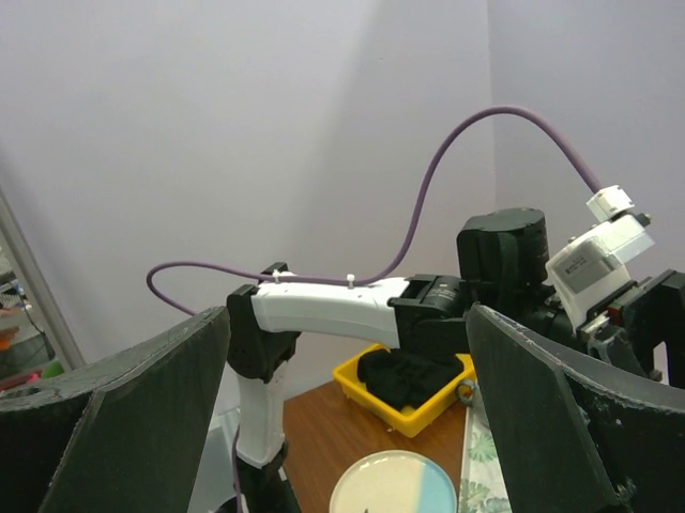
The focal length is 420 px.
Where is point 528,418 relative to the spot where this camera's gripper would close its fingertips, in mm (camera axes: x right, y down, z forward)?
(44, 19, -50)

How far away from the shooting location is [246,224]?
2.885ft

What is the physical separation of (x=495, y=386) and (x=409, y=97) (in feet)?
3.035

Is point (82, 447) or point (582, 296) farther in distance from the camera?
point (582, 296)

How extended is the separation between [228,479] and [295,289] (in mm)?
537

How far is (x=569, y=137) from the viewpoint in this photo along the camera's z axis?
2.852 feet

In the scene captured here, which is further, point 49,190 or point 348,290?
point 49,190

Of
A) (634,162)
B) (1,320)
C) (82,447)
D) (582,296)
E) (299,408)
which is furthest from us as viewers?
(1,320)

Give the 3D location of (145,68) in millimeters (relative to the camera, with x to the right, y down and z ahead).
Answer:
(-362, -341, 731)

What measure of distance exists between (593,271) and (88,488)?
27.3cm

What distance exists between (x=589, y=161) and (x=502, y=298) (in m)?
0.667

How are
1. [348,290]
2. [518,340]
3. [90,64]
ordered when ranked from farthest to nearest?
1. [90,64]
2. [348,290]
3. [518,340]

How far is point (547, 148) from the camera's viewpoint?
933mm

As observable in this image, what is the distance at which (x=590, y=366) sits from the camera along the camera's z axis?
8.9 centimetres

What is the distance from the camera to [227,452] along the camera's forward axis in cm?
86.7

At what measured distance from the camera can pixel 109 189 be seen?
761 millimetres

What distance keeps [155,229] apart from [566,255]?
2.470 feet

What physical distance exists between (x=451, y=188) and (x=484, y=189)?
4.35 inches

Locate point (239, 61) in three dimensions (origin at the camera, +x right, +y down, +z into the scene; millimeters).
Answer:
(-211, -381, 789)

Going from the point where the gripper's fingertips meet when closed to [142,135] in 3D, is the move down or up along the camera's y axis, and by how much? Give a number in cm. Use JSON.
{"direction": "up", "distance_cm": 25.0}

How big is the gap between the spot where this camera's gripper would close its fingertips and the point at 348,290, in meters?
0.294

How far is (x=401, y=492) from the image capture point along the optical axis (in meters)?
0.706

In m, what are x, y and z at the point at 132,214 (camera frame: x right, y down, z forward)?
(-0.413, -0.092, 0.788)

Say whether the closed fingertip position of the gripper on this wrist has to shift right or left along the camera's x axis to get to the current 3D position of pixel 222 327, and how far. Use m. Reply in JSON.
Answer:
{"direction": "left", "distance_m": 0.042}

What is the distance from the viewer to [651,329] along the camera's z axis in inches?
11.28

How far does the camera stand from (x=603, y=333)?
26.0 centimetres

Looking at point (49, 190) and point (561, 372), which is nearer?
point (561, 372)
